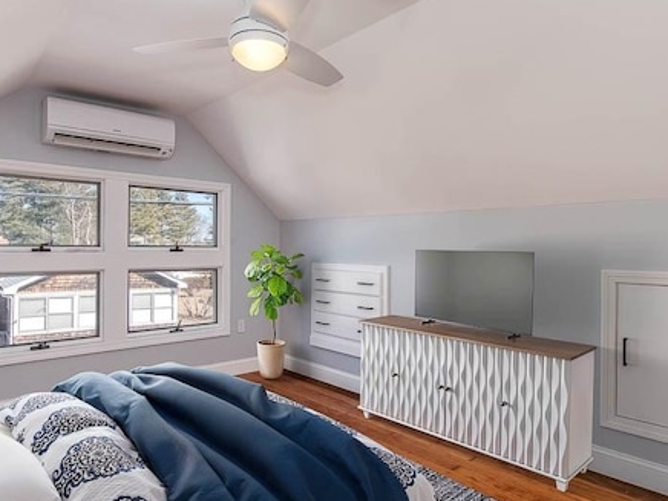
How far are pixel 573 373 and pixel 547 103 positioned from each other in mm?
1457

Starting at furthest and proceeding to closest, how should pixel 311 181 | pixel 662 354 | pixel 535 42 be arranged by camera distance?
pixel 311 181
pixel 662 354
pixel 535 42

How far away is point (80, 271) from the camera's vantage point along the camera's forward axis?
383cm

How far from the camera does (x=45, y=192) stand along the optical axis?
12.1 feet

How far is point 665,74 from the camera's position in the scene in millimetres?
2178

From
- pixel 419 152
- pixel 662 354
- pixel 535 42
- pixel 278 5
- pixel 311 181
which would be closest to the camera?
pixel 278 5

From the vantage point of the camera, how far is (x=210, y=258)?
4577 millimetres

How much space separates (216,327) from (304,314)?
2.89 ft

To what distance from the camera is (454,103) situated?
2.83 m

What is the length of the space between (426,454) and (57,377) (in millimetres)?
2863

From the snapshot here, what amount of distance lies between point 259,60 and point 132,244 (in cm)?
262

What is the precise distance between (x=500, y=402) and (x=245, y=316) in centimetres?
273

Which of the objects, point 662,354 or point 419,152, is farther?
point 419,152

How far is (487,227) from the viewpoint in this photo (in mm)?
3483

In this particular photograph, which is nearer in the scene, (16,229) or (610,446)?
(610,446)

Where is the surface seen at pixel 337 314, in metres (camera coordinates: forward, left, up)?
(4.50, -0.03, -0.61)

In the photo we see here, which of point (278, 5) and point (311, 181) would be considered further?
point (311, 181)

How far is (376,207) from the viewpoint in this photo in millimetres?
4119

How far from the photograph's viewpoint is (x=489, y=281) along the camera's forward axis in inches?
123

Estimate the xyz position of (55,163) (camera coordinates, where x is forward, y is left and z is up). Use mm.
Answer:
(3634, 2162, 677)

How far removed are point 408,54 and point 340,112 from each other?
0.75 m

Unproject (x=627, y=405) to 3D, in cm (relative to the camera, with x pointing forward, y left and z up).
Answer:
(283, -169, -90)

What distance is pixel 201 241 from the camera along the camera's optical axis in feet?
15.2
